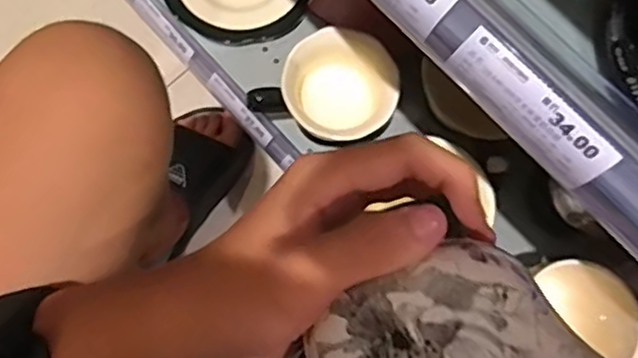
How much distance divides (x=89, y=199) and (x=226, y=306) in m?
0.10

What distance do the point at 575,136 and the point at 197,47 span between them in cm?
43.7

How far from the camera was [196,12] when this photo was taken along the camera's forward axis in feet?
2.15

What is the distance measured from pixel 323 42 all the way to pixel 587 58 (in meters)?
0.28

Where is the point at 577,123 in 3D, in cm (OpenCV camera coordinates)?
(12.2, -2.7, 32.7)

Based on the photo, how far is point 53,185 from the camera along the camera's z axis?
29.0 cm

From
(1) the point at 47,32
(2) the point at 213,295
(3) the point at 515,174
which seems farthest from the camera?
(3) the point at 515,174

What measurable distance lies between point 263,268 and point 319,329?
2.9cm

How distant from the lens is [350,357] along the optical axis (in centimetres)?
22.1

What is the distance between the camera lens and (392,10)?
0.35 m

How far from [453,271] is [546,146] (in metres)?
0.14

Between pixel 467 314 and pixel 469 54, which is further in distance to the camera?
pixel 469 54

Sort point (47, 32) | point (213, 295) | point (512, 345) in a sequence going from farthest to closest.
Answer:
point (47, 32) > point (213, 295) > point (512, 345)

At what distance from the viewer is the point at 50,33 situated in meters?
0.31

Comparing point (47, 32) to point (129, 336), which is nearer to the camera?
point (129, 336)

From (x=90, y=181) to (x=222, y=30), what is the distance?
15.59 inches

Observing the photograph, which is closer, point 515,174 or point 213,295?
point 213,295

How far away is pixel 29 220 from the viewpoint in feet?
0.97

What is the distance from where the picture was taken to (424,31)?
34.8 centimetres

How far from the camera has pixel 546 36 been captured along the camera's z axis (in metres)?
0.33

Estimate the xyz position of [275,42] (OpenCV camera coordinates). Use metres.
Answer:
(-0.046, -0.141, 0.667)

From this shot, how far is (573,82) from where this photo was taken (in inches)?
12.84

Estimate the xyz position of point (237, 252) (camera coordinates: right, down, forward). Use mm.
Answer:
(-30, 27, 241)
